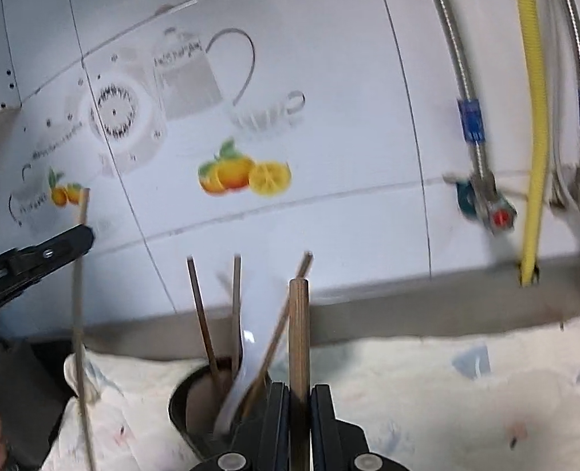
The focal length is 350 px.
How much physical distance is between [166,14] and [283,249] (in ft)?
0.979

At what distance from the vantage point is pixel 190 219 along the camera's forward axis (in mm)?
395

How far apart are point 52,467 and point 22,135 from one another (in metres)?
0.476

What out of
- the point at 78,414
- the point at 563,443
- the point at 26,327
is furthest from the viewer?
the point at 26,327

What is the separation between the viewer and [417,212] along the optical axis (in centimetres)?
35.7

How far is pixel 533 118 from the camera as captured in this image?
0.274m

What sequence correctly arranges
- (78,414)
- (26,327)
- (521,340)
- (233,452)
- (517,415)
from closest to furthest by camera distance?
(233,452) < (517,415) < (521,340) < (78,414) < (26,327)

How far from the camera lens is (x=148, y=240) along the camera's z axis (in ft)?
1.355

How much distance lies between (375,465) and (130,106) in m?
0.399

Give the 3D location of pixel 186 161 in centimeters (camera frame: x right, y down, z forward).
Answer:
(-11.1, -8.4, 36.7)

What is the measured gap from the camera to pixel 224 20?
0.304 meters

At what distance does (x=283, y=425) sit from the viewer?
3.45 inches

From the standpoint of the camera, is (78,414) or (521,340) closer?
(521,340)

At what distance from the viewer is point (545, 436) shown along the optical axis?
0.237m

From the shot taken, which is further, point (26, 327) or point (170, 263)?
point (26, 327)

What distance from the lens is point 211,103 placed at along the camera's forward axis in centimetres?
34.0

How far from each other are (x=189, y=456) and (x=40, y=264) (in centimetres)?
29.4

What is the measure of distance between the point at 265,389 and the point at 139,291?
9.71 inches

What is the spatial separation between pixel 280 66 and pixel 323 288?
25.1cm

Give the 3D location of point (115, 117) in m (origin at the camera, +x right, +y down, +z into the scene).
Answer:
(-0.198, -0.143, 0.354)

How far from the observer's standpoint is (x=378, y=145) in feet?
1.105

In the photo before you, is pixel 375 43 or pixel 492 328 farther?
pixel 492 328

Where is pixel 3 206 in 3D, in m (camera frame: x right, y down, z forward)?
(-0.448, -0.071, 0.417)
